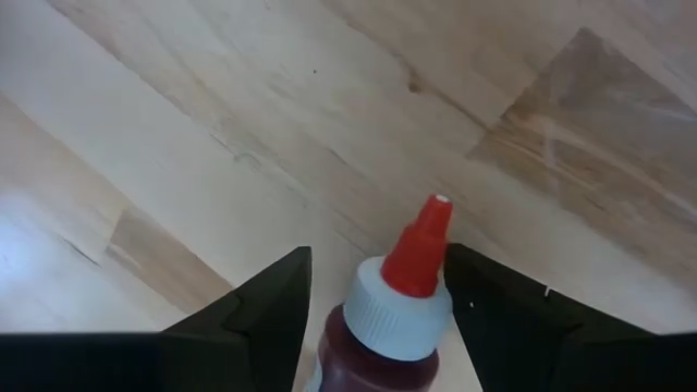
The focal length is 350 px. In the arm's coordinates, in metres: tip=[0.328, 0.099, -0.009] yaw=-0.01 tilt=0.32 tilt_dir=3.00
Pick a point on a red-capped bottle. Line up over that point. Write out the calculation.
Red-capped bottle: pixel (393, 310)
Where the gripper would land: (383, 261)
Offset right in the image ≈ 0.008 m
Offset up in the image ≈ -0.003 m
Image right, in the arm's axes = (cos(yaw), sin(yaw)) = (cos(-0.01), sin(-0.01)) = (1.000, -0.010)
Image up, in the arm's axes = (-sin(yaw), cos(yaw)) = (0.010, 1.000)
Move = offset right × image right + offset up × image up = 0.008 × (1.000, -0.010) + (-0.003) × (0.010, 1.000) = (0.008, -0.003) m
Target = tip + move = (0.328, 0.099) + (0.008, -0.003) = (0.336, 0.096) m
Length of the move = √(0.008² + (-0.003)²) = 0.009 m
Lined up to begin with (within 0.02 m)? 0.009 < 0.02, so yes
